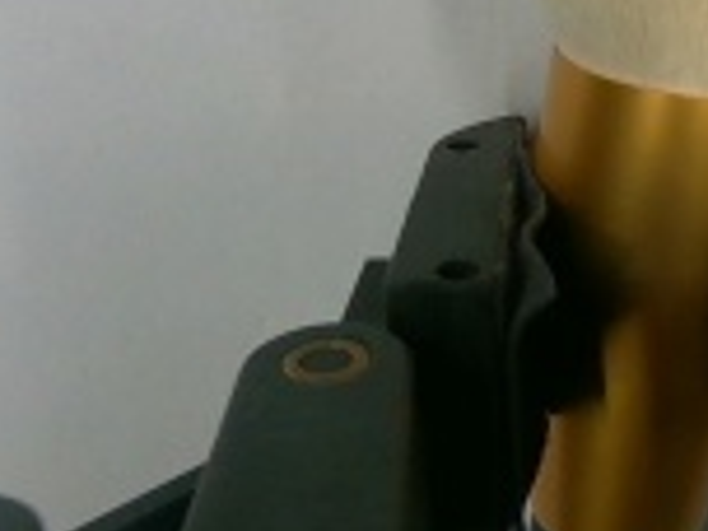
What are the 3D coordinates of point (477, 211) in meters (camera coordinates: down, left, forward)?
(-0.005, -0.011, 0.085)

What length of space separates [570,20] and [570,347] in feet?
0.099

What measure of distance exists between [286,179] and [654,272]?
4.0 centimetres

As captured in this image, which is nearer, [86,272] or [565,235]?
[565,235]

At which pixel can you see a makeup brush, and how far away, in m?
(677, 267), 0.085 m

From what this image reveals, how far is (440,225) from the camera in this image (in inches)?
3.34

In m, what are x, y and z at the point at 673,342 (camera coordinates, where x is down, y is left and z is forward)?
(0.007, -0.029, 0.088)

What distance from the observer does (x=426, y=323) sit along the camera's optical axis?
7.9 centimetres

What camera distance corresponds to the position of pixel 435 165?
9.9 cm

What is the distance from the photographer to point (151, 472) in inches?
4.80

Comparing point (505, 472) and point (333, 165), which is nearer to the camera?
point (505, 472)

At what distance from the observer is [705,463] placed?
0.303 ft

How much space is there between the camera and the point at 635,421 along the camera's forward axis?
91mm

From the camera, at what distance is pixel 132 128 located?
0.362ft

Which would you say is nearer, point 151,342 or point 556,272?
point 556,272

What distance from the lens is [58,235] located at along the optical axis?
116mm

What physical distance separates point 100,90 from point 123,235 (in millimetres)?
15
